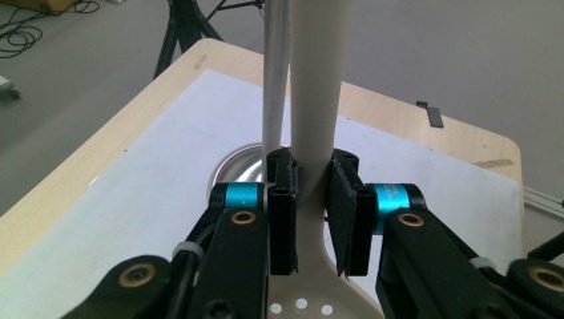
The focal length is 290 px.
- So which is further, the surface at (467,104) or the surface at (287,234)?
- the surface at (467,104)
- Along the viewing direction, how far away is the surface at (249,23)? (Unit: feet) Roughly is fine. Don't use digits.
- six feet
- Tell me the distance from the viewpoint to the surface at (37,165). (Unit: feet) Roughly is fine. Don't use digits.
- four feet
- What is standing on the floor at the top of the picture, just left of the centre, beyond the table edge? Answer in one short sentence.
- It is a black stand with spread legs, like a tripod.
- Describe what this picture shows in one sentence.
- A black gripper with teal accents holds a beige utensil with holes in its wide end above a table, with a round shiny metal object behind it.
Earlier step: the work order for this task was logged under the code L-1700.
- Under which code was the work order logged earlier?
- L-1700
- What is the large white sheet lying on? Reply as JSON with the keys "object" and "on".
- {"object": "white sheet", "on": "wooden table"}
- Depth-wise, the surface at (230,24) or the beige handle at (317,100): which comes first?
- the beige handle at (317,100)
